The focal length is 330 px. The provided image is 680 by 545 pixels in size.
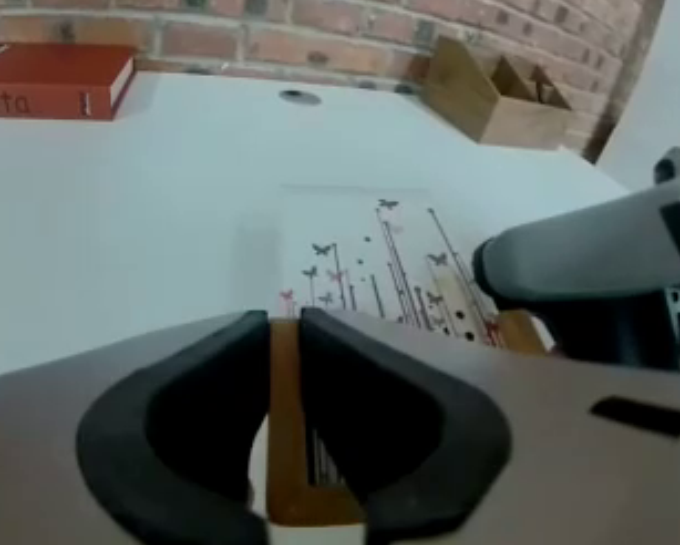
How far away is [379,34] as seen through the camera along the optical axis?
0.42 metres

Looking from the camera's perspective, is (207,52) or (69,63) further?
(207,52)

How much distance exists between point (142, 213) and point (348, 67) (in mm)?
406

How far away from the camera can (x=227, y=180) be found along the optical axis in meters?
0.23

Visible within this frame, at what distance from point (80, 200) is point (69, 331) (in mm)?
97

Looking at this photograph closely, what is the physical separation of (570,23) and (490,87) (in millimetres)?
470

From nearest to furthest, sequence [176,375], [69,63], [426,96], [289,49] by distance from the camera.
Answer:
[176,375], [69,63], [289,49], [426,96]

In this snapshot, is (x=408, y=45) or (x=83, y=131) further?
(x=408, y=45)

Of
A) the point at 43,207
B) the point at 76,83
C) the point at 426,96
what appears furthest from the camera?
the point at 426,96

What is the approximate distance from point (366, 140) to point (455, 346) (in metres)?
0.30

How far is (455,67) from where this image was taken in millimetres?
414

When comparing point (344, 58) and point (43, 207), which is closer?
point (43, 207)

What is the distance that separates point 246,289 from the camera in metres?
0.18

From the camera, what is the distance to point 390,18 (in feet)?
1.34

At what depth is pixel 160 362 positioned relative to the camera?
0.248ft

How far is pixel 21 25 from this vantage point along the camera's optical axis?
21.9cm

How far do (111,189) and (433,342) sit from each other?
0.703ft

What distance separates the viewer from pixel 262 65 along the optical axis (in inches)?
15.52

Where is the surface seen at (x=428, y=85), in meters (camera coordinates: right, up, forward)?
(0.152, 0.286, 0.473)

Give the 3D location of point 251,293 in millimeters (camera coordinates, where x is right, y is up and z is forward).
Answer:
(-46, -12, 178)

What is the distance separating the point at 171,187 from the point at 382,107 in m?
0.34

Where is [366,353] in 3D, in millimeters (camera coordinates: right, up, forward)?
(7, -20, 88)

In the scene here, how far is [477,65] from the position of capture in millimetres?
379
